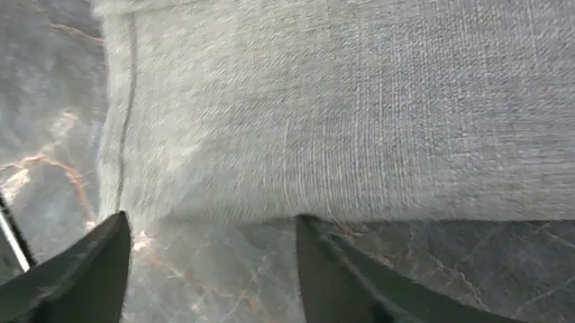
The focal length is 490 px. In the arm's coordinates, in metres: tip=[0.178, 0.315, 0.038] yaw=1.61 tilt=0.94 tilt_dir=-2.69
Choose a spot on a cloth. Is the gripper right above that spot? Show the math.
Cloth: at (407, 57)
Spot straight below the gripper: (230, 217)
Error right in the picture ≈ 0.053 m
Error up in the picture ≈ 0.049 m
Picture right, in the arm's axes = (cos(yaw), sin(yaw)) = (cos(1.61), sin(1.61)) = (-0.039, 0.999)
Picture up, in the arm's axes = (-sin(yaw), cos(yaw)) = (-0.999, -0.039)
Move = error right × picture right + error up × picture up = 0.053 × (-0.039, 0.999) + 0.049 × (-0.999, -0.039) = (-0.051, 0.051) m
New position = tip + move = (0.178, 0.315) + (-0.051, 0.051) = (0.127, 0.366) m
Distance to move = √((-0.051)² + 0.051²) = 0.072 m
Lined up (within 0.02 m)? 0.072 ≥ 0.02, so no
